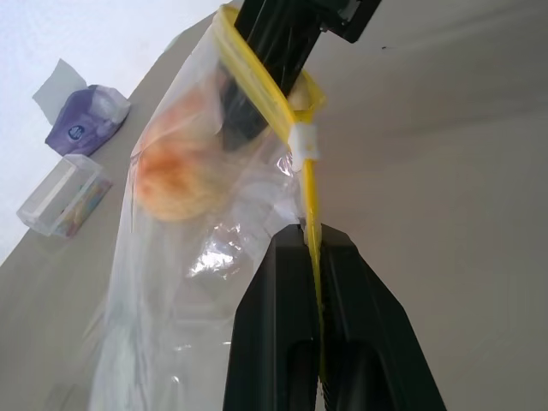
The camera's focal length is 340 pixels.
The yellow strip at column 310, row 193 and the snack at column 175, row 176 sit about 9.1 centimetres from each other.
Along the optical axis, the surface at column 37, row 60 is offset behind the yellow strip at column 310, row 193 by 65.5 centimetres.
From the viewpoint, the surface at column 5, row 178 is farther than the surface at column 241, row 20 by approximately 58.7 centimetres.
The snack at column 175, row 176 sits 15.4 centimetres from the camera.
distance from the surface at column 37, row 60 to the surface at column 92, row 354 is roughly 77.9 centimetres
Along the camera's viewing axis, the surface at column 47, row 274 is 38.7 centimetres out.
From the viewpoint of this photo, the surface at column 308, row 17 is 11.7 centimetres away.
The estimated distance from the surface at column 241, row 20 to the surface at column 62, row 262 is 37.5 centimetres.
